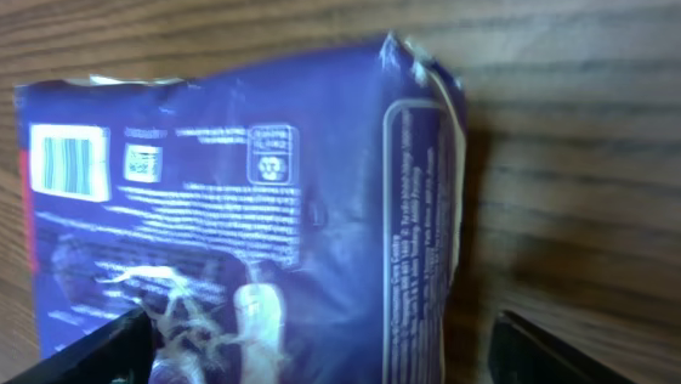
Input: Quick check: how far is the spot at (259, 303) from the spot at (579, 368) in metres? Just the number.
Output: 0.057
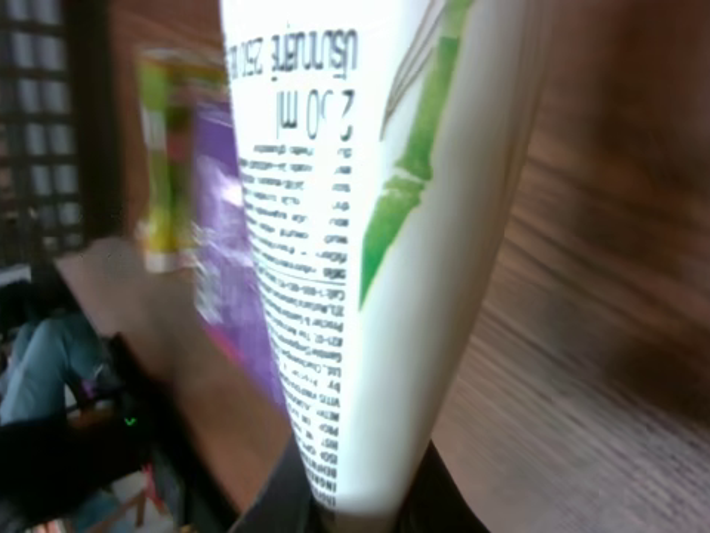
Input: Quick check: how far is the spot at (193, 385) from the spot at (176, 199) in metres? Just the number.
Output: 0.229
